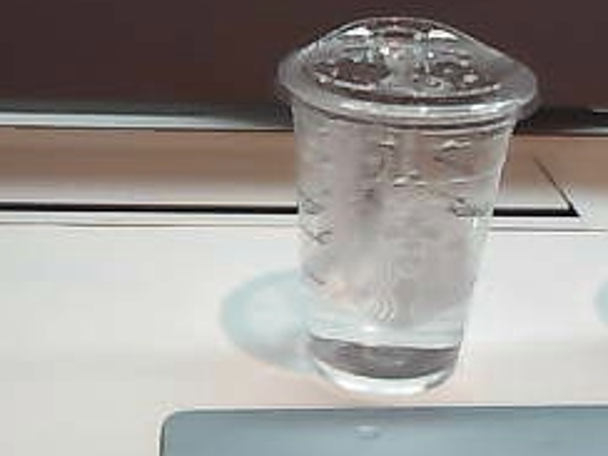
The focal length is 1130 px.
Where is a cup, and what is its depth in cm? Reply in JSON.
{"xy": [407, 108], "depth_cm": 38.9}
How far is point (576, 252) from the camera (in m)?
0.579
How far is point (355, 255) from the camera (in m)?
0.420
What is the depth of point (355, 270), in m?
0.423
